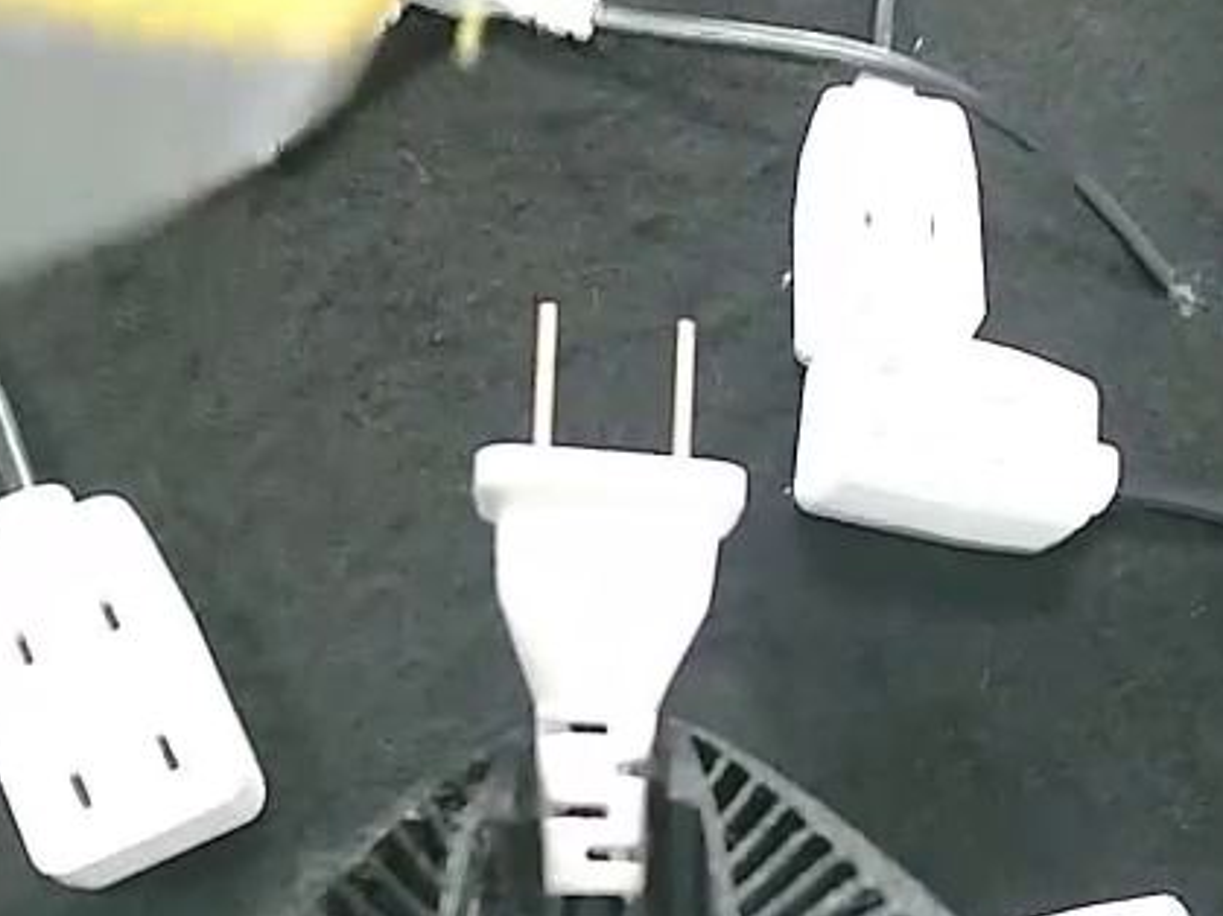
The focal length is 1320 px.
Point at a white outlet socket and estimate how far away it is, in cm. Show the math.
Position in the image: (94, 695)
Endpoints: (11, 493), (164, 860)
Apparent span = √((164 − 11)² + (860 − 493)²) = 398 px
True span ≈ 5.9 cm
Depth = focal length × true span / apparent span = 1320 × 5.9 / 398 = 19.6 cm
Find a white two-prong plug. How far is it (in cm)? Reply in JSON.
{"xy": [608, 529], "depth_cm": 12.9}
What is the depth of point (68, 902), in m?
0.193
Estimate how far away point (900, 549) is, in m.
0.236
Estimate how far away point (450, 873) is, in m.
0.108
